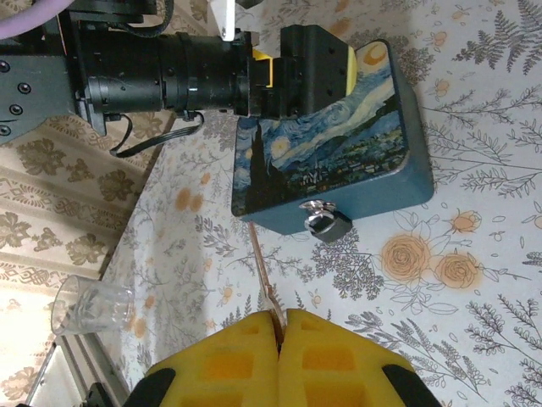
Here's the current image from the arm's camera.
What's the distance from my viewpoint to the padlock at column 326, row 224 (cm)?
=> 29.2 cm
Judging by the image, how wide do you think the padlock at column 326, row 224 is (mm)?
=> 34 mm
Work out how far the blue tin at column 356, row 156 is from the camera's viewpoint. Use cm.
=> 25.2 cm
